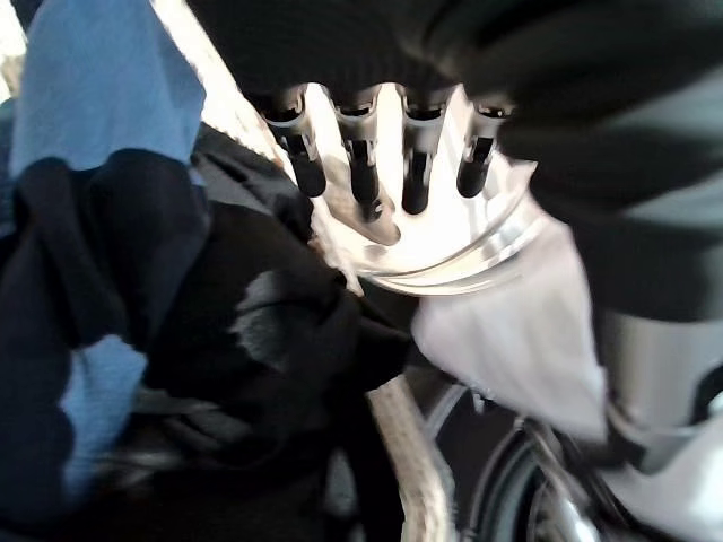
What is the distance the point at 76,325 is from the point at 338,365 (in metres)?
0.095

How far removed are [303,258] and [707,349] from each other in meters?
0.129

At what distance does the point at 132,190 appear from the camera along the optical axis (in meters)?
0.102

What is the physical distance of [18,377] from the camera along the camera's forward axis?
0.098m

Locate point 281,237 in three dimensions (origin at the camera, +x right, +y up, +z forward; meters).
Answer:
(-0.036, 0.022, 0.149)

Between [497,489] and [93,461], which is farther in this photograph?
[497,489]

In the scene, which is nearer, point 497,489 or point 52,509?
point 52,509

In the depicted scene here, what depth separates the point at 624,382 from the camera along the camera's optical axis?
0.355 feet

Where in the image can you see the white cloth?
(510, 329)

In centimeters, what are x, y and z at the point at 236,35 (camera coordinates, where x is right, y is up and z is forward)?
(-2.5, 4.9, 6.8)

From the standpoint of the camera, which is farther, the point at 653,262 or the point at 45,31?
the point at 45,31

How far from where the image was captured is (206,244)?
0.139 m

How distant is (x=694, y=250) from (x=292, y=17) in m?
0.081

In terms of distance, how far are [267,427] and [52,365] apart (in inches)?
2.77

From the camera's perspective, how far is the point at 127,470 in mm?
112

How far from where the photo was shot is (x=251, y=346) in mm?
132

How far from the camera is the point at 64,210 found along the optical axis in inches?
3.75

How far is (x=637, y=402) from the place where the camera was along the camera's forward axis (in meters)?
0.111
